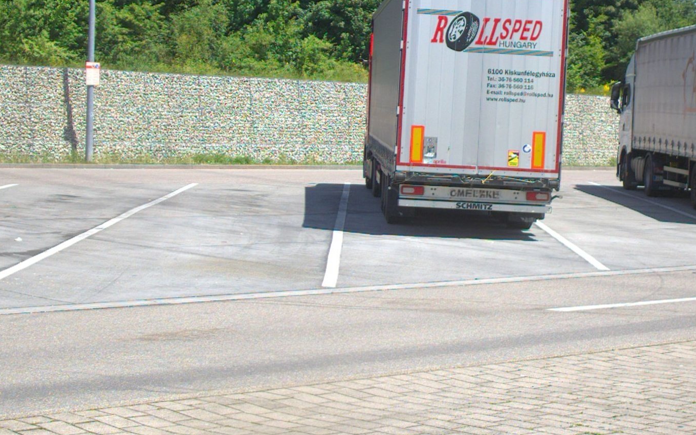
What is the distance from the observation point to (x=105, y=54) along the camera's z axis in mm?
47802

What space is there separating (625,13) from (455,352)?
5989cm

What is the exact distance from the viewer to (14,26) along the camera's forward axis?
5007 centimetres

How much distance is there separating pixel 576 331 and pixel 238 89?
38706mm

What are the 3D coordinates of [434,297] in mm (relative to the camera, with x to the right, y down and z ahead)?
(900, 817, 18183)

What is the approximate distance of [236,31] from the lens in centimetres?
5587

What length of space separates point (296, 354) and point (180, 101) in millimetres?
38781

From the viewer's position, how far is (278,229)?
88.4 feet

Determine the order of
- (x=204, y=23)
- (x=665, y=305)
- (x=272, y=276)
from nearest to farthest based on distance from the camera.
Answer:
(x=665, y=305) → (x=272, y=276) → (x=204, y=23)

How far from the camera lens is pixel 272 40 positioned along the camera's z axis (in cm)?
5615

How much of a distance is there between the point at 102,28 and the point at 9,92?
5.87m

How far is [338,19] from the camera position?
6046cm

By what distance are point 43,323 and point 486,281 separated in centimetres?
699

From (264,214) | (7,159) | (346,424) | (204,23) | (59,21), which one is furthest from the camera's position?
(204,23)

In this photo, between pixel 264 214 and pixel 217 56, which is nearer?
pixel 264 214

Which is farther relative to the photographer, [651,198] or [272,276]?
[651,198]

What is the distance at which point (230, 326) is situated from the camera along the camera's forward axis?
48.4ft

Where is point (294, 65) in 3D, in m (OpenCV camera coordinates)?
(-1.77, -4.97, 57.48)

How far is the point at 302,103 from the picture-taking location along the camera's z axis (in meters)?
54.3

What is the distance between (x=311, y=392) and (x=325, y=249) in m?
13.9

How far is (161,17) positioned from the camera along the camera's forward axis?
52728mm

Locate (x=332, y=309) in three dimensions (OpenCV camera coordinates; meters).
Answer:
(-0.15, 0.85, 16.40)
